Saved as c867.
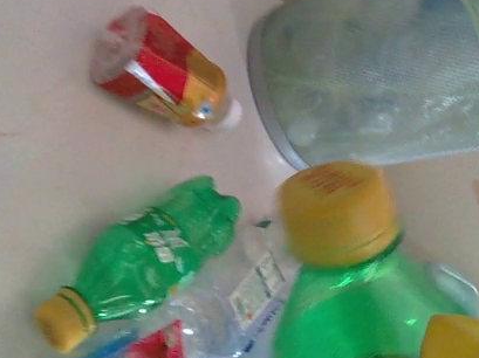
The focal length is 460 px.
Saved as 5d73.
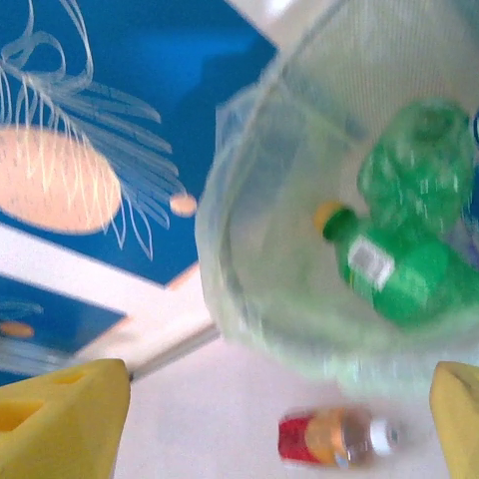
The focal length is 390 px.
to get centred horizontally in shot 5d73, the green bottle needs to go left.
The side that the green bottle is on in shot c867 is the left.
